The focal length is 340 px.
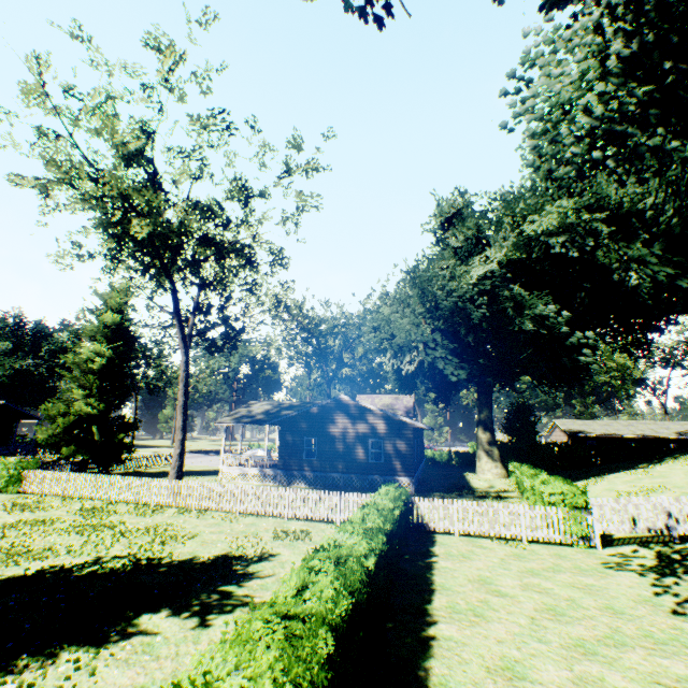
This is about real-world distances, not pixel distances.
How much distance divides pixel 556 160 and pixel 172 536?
101 ft

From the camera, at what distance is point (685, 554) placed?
1159 centimetres

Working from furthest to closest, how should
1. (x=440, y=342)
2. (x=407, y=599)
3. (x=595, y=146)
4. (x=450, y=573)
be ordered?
(x=440, y=342) → (x=450, y=573) → (x=595, y=146) → (x=407, y=599)

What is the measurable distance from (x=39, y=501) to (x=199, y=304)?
14.3 metres

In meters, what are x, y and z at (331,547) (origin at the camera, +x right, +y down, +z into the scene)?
(-0.25, 4.12, 6.96)

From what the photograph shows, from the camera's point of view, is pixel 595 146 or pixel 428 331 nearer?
pixel 595 146

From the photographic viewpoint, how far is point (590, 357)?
853 inches

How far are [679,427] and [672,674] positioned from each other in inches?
2436

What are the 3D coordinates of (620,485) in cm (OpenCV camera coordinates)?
(1575, 805, 1958)

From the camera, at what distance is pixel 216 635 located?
692cm

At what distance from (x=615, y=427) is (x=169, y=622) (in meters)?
63.1

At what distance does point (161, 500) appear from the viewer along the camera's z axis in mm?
17766

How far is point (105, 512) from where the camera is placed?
1653 centimetres

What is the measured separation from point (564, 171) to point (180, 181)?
18.8 m

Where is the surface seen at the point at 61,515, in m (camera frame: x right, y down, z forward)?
(-12.93, 7.85, 15.76)

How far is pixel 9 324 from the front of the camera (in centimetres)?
6097

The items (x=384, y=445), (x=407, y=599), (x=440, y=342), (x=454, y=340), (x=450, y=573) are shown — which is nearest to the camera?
(x=407, y=599)

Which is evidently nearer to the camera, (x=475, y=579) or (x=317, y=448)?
(x=475, y=579)

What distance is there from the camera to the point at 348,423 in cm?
2570

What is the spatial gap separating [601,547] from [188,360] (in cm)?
2189

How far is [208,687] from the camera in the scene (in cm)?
302

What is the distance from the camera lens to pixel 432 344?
2927 centimetres

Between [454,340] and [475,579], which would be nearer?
[475,579]
